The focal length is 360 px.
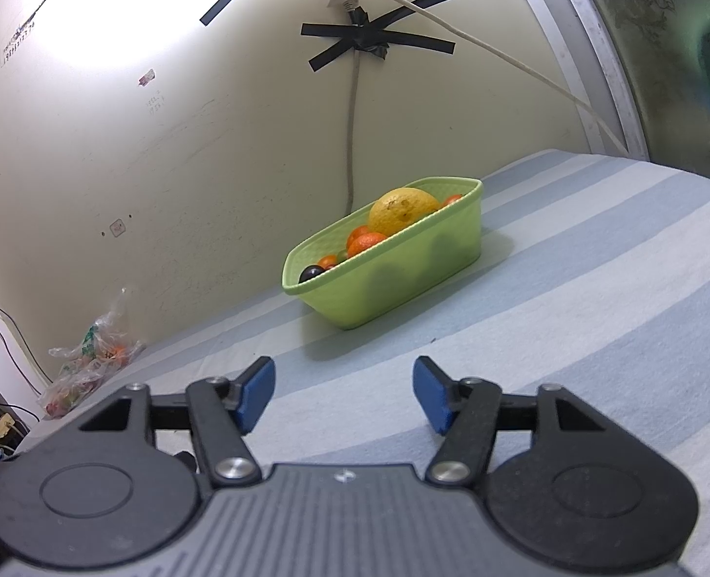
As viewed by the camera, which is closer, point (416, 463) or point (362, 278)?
point (416, 463)

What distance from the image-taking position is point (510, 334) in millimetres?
185

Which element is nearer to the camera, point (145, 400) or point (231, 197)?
point (145, 400)

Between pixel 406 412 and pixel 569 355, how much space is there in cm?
8.6

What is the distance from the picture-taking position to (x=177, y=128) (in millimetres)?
471

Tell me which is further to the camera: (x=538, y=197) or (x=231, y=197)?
(x=231, y=197)

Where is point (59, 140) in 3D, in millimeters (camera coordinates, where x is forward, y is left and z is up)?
(467, 546, 272)

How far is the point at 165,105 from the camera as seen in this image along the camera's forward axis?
1.489 ft

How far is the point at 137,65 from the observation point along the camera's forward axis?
423 mm

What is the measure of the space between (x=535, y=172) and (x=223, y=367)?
42.1cm

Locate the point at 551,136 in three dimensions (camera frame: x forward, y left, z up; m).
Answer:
(0.460, -0.299, 0.226)

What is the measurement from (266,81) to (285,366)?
394mm

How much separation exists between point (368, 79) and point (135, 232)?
0.451 m

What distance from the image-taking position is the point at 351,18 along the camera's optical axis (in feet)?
1.294

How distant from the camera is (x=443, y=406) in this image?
9.2cm

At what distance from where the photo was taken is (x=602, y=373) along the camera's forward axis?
0.128m

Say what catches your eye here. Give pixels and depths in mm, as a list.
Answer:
- wall [270,119]: 468 mm
- lime-green basket [400,282]: 266 mm
- large yellow citrus [402,211]: 291 mm

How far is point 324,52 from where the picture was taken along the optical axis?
0.424 meters
